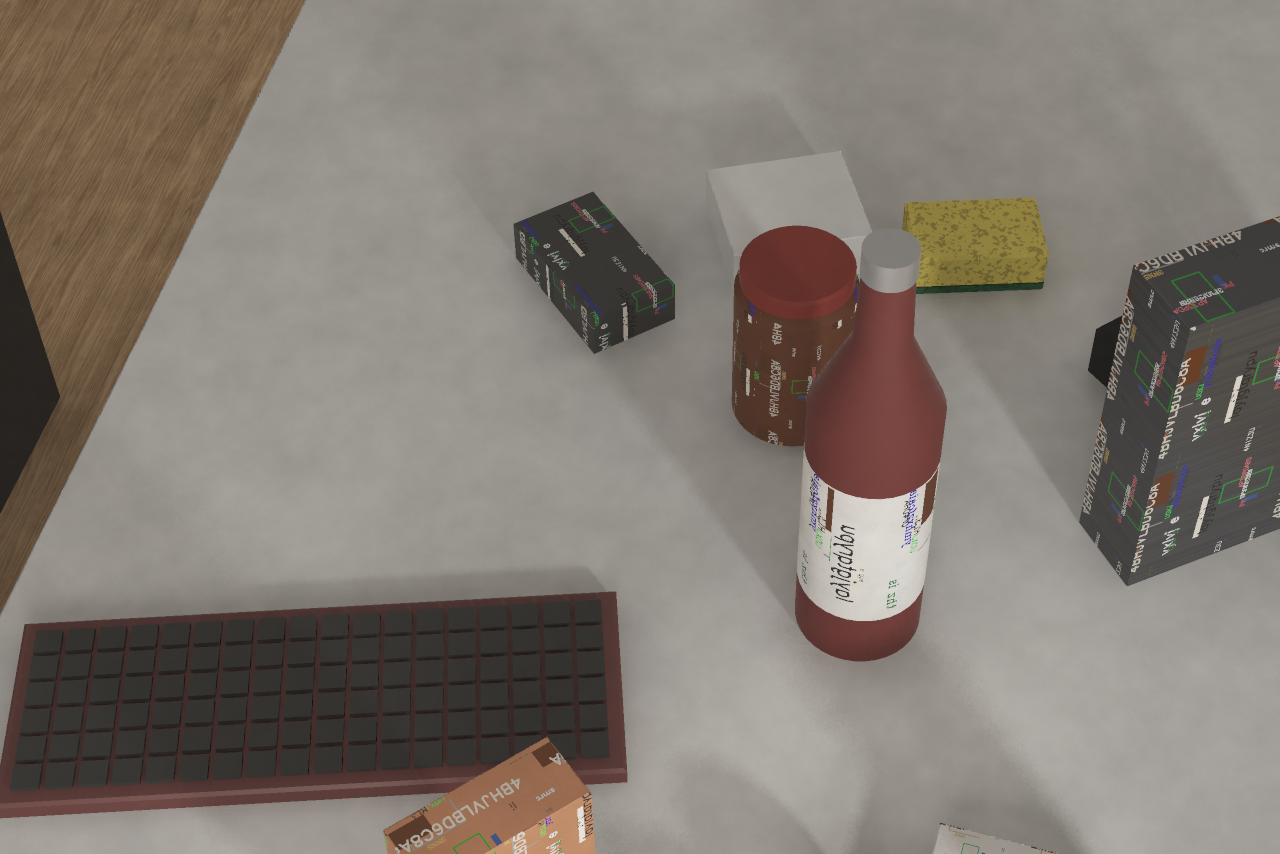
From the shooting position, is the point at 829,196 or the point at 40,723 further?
the point at 829,196

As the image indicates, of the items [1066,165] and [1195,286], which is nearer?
[1195,286]

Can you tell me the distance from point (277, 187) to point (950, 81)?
0.52m

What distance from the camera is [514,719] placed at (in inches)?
48.31

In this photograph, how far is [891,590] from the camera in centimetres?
122.3

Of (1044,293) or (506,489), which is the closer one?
(506,489)

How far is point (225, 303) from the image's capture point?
1.49m

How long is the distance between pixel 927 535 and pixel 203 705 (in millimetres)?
430

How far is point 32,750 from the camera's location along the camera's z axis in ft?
4.00

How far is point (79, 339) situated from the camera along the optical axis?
280.0 cm

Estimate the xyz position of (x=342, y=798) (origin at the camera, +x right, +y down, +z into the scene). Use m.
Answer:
(-0.169, 0.211, 1.211)

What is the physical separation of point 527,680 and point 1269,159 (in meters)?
0.71

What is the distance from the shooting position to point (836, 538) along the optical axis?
3.916ft

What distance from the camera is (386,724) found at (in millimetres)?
1226

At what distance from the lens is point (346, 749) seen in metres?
1.22

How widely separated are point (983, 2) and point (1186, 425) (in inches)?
23.72

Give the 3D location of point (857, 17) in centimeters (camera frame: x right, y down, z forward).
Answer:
(17.3, -32.5, 169.1)
